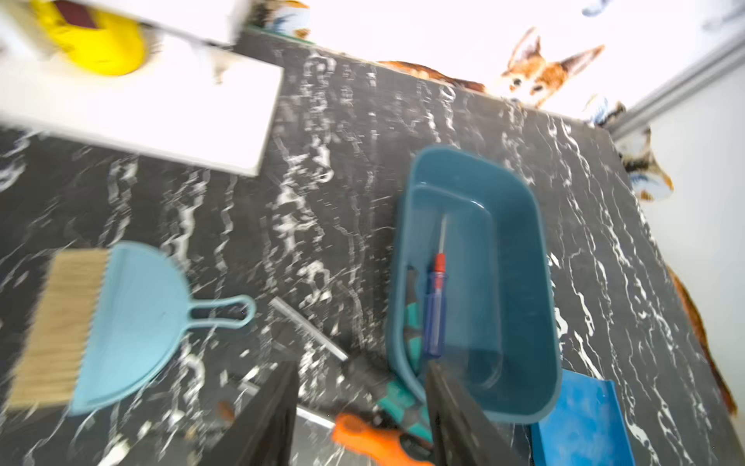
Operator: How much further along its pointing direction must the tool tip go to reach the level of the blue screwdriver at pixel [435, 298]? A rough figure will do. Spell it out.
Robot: Sixteen centimetres
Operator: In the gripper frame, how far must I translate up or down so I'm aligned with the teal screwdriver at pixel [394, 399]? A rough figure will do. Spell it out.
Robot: Down fourteen centimetres
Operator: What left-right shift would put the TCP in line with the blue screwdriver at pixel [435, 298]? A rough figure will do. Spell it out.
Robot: Right eight centimetres
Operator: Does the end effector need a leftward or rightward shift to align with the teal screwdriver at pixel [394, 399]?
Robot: Right
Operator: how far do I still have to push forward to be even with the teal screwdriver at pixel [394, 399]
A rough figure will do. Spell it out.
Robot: Eight centimetres
